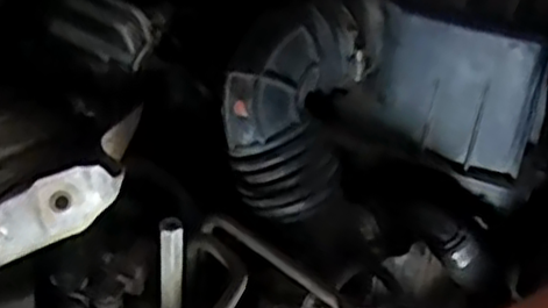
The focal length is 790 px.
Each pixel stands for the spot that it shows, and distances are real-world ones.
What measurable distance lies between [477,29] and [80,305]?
0.322 metres

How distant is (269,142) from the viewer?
21.75 inches

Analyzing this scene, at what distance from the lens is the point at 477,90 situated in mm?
587

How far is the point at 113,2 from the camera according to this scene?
2.150ft

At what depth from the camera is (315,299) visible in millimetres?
519

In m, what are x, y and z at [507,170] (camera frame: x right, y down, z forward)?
(0.180, 0.013, 0.608)

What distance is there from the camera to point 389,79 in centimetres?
61.3

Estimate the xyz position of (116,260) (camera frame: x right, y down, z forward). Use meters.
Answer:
(-0.106, 0.072, 0.538)

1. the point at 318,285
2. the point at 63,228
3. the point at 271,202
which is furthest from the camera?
the point at 271,202

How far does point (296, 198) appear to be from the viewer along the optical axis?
56.1 centimetres

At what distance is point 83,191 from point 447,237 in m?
0.275

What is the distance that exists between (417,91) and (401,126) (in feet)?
0.107

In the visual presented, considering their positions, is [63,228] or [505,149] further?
[505,149]

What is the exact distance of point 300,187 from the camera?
55.4 cm

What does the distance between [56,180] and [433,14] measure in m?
0.291

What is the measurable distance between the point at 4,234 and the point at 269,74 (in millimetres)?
213

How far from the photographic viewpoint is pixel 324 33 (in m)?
0.570

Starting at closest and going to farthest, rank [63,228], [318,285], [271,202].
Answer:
[63,228], [318,285], [271,202]

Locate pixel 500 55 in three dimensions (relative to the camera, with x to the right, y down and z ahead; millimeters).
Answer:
(162, -71, 563)

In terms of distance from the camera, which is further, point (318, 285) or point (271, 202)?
point (271, 202)

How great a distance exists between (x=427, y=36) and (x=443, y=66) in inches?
1.03

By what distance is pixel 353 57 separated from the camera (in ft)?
1.901
